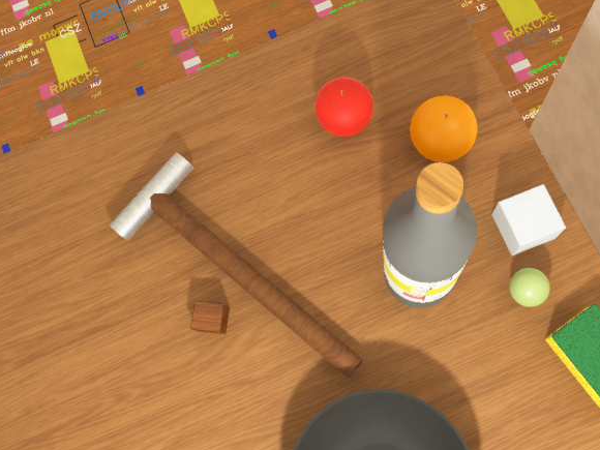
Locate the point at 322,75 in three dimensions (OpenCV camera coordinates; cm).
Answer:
(2.6, -17.7, 79.8)

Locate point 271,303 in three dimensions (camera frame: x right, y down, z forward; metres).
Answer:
(-0.030, 0.082, 0.710)

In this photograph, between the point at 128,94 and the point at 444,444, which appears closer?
the point at 444,444

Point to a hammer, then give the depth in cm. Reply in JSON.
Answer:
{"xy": [229, 261], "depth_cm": 72.6}

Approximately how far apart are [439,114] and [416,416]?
30.6cm

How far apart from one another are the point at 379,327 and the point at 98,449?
32.0cm

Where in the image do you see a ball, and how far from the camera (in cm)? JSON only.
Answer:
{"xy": [529, 287], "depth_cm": 66.6}

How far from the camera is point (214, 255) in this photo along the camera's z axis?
0.73 m

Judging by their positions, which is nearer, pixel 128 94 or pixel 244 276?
pixel 244 276

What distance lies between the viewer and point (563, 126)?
142.9 centimetres

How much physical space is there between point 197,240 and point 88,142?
196 mm

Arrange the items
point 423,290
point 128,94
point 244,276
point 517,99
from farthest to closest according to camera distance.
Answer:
point 128,94
point 517,99
point 244,276
point 423,290

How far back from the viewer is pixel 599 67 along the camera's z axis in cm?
117.9

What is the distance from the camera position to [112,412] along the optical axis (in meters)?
0.73

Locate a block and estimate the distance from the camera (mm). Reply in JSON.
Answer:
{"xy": [210, 318], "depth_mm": 709}

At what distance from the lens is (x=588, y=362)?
25.41 inches

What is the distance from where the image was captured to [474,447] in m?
0.67

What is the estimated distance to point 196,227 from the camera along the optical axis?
29.22 inches

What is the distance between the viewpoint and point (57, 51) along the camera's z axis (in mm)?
1857

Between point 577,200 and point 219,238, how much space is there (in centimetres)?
105.9
